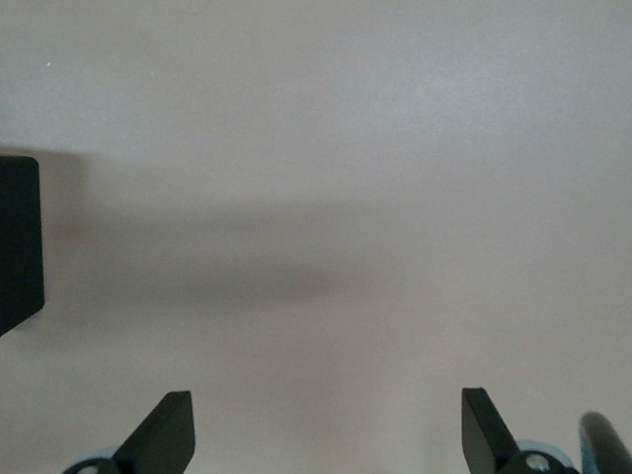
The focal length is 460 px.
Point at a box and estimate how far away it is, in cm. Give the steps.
Location: (7, 248)
Endpoints: (11, 156), (11, 329)
Size in the image = 329 - 156 = 173 px
Real size ≈ 22.3 cm
Depth = focal length · real size / size in the image = 460 · 22.3 / 173 = 59.3 cm
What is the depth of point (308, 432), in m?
0.69
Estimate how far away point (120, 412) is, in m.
0.70
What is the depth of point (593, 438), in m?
0.13
